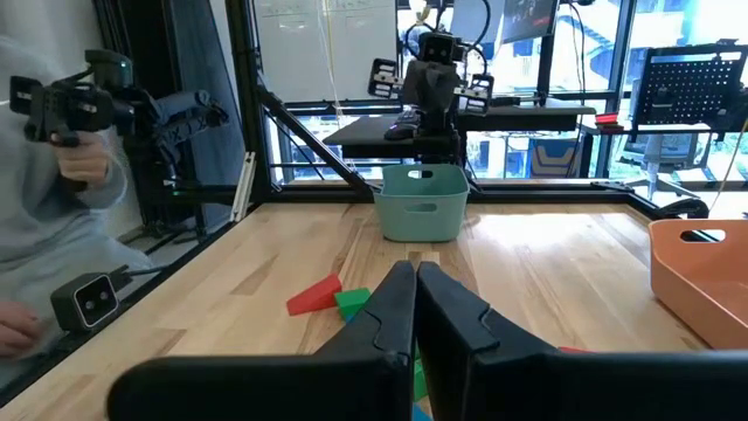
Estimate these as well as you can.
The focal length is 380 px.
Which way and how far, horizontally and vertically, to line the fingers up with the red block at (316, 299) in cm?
Left: 8.4 cm, down: 18.6 cm.
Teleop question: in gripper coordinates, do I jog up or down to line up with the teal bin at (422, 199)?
Down.
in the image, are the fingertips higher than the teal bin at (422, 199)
No.
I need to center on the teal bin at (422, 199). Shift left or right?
Right.
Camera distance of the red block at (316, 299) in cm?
42.5 cm.
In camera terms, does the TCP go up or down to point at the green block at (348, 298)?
Down.
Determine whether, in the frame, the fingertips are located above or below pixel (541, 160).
Below.
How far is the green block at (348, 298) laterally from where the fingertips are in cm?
Left: 4.6 cm.
